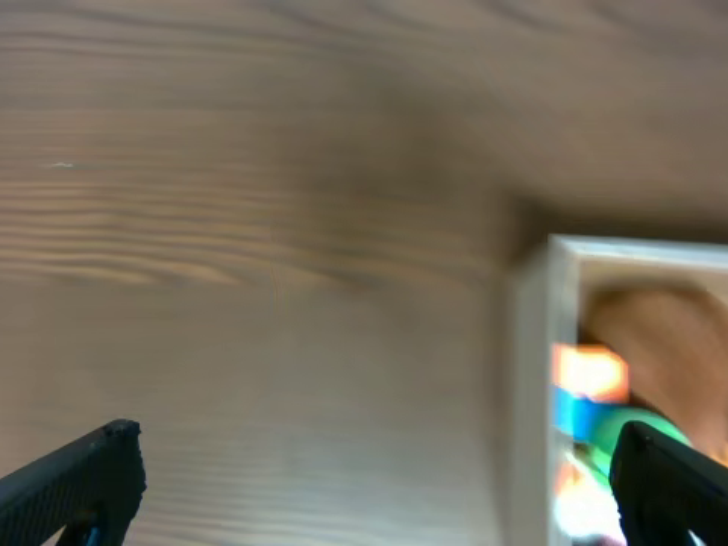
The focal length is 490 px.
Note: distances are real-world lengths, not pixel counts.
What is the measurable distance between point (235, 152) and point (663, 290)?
31.7cm

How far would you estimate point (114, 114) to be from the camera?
1.305 ft

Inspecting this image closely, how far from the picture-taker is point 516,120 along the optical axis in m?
0.394

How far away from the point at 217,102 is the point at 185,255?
129mm

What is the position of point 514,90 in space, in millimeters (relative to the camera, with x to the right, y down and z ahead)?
(124, -150, 401)

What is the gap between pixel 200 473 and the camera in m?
0.333

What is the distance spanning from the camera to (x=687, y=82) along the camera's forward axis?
0.402 m

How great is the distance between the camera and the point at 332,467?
1.095 ft

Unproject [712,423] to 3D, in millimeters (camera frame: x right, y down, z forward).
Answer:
(191, 83, 264)

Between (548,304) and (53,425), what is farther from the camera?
(53,425)

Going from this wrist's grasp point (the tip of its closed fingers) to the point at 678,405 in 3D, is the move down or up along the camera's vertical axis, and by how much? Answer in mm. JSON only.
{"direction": "down", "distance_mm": 39}

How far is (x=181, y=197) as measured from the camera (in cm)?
38.0

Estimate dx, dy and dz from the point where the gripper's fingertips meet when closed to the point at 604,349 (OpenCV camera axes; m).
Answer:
(0.146, 0.013, 0.202)

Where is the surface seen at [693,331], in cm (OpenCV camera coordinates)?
(18.4, 3.3, 26.9)

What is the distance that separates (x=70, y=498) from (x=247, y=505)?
28.2 centimetres

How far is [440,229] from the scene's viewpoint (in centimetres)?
37.3

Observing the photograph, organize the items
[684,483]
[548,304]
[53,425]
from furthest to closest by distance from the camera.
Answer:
[53,425]
[548,304]
[684,483]

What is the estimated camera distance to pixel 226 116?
15.60 inches

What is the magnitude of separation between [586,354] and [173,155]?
33.0 cm

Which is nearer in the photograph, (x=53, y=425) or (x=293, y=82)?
(x=53, y=425)

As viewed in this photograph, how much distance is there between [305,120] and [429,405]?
0.239 meters

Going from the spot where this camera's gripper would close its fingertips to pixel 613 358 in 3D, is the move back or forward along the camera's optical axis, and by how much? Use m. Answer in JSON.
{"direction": "forward", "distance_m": 0.195}

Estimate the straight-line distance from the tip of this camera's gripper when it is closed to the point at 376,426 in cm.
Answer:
25.5

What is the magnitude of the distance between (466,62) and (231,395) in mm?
321

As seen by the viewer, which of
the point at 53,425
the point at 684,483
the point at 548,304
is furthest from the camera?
the point at 53,425

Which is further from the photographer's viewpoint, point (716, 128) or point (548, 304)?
point (716, 128)

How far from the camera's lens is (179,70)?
407 mm
